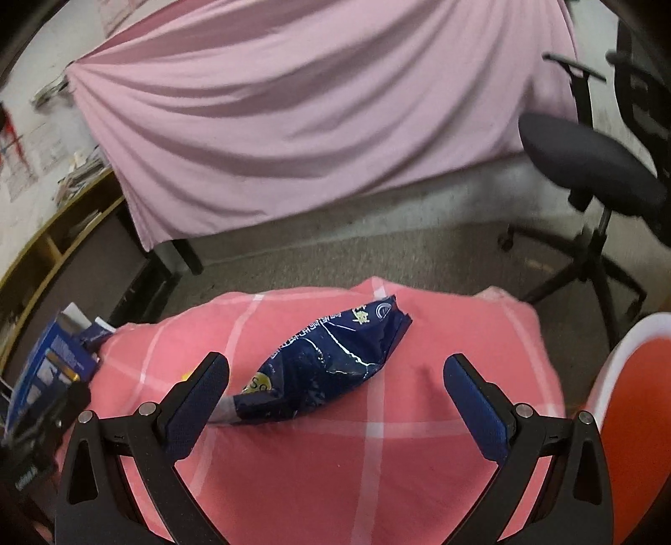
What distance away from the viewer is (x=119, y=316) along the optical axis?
0.92 meters

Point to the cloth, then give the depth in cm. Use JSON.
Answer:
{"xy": [378, 460], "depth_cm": 10.3}

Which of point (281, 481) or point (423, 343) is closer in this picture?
point (281, 481)

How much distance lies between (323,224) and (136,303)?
1025mm

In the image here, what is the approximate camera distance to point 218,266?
1205 mm

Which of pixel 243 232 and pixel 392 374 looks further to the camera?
pixel 243 232

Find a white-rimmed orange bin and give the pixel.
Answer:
[629,419]

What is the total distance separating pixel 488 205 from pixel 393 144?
1.557 feet

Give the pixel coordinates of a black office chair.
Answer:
(586, 168)

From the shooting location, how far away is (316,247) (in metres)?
1.08

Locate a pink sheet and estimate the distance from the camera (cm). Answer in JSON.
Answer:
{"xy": [292, 125], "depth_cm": 67.9}

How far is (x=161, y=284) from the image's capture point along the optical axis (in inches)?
48.12

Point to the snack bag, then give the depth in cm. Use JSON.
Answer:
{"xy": [331, 364], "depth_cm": 13.4}

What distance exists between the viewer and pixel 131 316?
983 mm

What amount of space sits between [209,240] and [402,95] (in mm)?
1016

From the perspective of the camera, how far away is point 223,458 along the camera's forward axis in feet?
0.39

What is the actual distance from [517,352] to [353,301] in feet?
0.39

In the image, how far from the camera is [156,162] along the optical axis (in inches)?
28.35

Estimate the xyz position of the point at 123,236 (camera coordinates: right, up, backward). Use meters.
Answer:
(-1.106, 0.229, -1.007)

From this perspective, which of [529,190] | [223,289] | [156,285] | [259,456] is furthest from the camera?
[156,285]

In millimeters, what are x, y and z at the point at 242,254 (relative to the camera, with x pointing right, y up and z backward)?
(-429, 121, -1164)

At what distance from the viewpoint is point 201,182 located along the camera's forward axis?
0.80m
